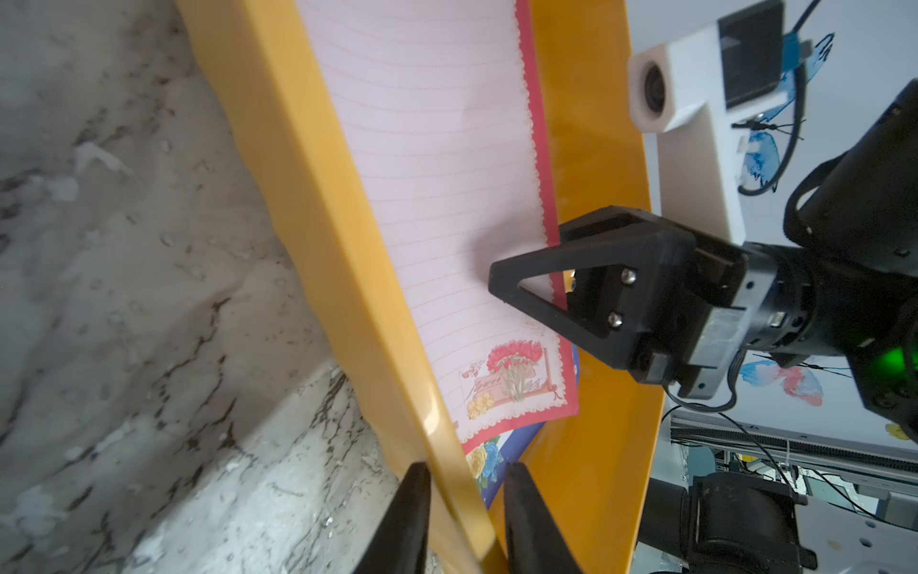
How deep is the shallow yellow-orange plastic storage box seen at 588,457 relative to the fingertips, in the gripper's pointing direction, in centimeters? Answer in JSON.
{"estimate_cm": 8.8}

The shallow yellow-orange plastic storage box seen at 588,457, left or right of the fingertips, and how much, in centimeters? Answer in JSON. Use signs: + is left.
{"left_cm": -8.6}

